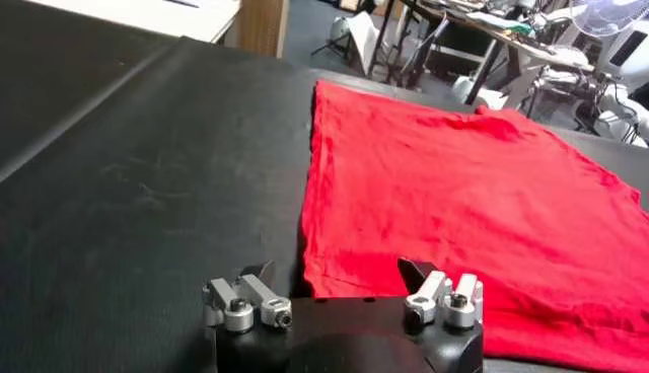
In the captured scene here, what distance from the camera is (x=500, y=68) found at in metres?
2.93

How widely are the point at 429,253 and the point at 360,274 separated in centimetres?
7.2

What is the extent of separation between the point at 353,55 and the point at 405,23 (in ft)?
3.67

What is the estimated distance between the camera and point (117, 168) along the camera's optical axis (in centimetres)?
29.2

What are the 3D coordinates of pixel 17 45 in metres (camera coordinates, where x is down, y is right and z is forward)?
(-0.182, -0.392, 0.423)

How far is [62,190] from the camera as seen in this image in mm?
258

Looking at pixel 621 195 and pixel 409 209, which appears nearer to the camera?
pixel 409 209

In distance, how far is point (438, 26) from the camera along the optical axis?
2.01 meters

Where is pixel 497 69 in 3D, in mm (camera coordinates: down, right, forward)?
(-1057, 1546, 2965)

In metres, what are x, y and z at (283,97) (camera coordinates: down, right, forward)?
(-0.131, -0.061, 0.489)

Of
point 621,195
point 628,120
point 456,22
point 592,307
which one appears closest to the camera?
point 592,307

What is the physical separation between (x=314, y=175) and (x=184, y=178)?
12.7 centimetres

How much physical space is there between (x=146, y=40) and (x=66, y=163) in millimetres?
340

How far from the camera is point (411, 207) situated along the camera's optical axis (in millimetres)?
349

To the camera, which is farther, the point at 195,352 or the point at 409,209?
the point at 409,209

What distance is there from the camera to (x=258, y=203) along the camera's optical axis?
0.30 m

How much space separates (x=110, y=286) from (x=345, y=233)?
0.582ft

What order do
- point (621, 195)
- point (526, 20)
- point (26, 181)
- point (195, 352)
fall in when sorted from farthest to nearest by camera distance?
point (526, 20) → point (621, 195) → point (26, 181) → point (195, 352)

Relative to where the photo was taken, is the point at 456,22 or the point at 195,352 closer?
the point at 195,352

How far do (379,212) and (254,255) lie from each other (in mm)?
136

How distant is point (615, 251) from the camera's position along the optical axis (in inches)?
14.91

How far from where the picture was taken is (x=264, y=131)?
1.321ft

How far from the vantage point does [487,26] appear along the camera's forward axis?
174.5cm
